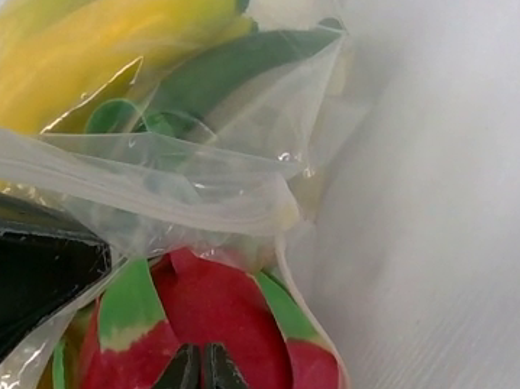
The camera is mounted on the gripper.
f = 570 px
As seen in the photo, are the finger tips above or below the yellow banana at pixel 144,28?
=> The finger tips appear below the yellow banana at pixel 144,28 in the photo.
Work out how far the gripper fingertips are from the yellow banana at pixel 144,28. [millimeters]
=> It measures 125 millimeters.
